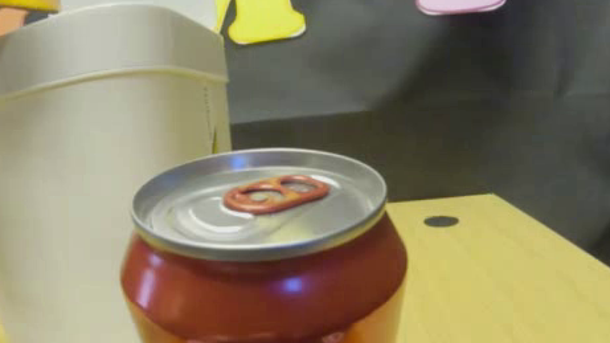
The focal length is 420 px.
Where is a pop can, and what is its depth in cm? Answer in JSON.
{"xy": [265, 262], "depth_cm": 7.2}
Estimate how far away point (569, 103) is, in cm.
60.5
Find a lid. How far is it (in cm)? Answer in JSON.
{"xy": [312, 194], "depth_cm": 8.9}
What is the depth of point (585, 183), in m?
0.631
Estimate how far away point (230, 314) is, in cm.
7.1
